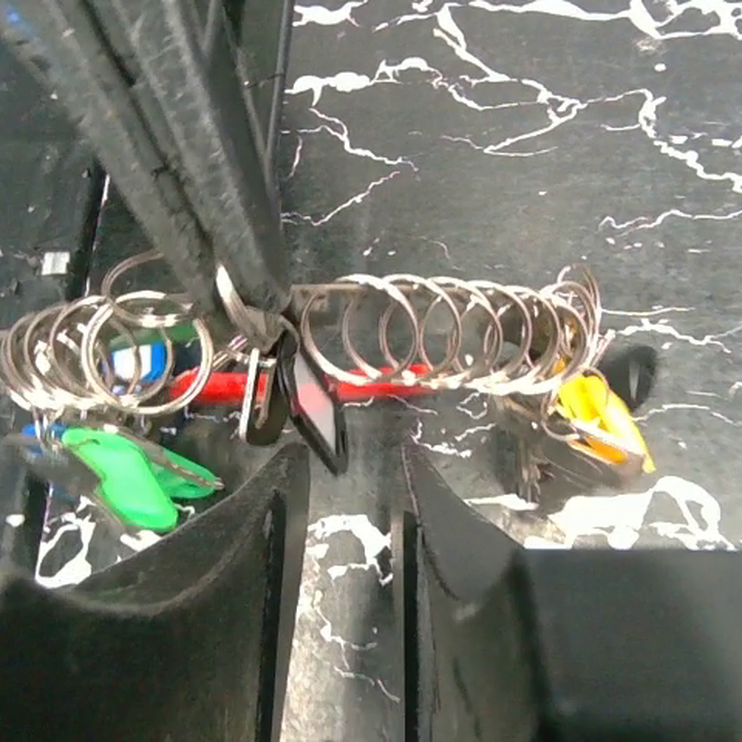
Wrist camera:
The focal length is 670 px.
how much do we shift the wrist sideways to center the fingers on the black-framed tag near 300,379
I need it in cm. No need to be exact. Format: JSON Count right as positive.
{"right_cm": -1}
